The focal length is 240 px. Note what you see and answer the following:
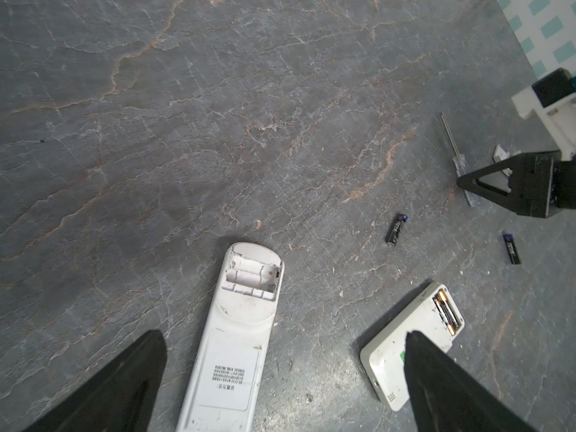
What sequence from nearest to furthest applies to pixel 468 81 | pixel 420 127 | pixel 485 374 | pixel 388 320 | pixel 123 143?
pixel 123 143 < pixel 388 320 < pixel 485 374 < pixel 420 127 < pixel 468 81

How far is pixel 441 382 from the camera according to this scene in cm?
7.5

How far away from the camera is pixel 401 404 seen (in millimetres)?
239

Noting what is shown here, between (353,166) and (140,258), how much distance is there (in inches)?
9.77

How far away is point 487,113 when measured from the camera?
1.445ft

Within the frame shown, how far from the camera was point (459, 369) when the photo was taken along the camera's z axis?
75 millimetres

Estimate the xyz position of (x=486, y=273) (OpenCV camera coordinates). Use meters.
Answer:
(0.276, 0.074, 0.345)

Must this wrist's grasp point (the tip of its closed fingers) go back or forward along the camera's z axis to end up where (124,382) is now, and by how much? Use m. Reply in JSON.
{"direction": "back", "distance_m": 0.022}

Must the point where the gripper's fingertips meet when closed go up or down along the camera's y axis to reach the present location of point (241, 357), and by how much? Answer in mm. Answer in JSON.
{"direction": "down", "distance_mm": 60}

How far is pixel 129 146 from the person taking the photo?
218 millimetres

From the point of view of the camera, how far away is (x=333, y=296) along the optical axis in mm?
257

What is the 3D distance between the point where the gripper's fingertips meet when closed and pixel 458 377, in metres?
0.06

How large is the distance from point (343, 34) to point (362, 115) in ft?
0.41

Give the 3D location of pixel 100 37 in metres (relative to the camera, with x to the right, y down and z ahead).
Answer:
(-0.186, -0.165, 0.229)

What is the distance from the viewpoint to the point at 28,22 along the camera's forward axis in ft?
0.69

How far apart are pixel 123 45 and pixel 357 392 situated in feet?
1.31

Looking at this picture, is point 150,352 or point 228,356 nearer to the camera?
point 150,352

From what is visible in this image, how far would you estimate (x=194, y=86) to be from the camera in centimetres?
25.3

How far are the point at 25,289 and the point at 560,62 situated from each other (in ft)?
3.14

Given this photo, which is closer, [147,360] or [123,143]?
[147,360]

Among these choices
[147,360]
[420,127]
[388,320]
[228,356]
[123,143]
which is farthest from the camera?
[420,127]

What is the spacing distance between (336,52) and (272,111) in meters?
0.15

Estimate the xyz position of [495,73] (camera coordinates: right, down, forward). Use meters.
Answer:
(0.414, -0.266, 0.484)

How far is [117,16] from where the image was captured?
0.787ft

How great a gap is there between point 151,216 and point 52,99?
5.03 inches

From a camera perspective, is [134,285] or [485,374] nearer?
[134,285]

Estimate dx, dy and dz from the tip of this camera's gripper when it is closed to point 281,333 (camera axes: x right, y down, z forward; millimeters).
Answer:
(-3, 55, 136)
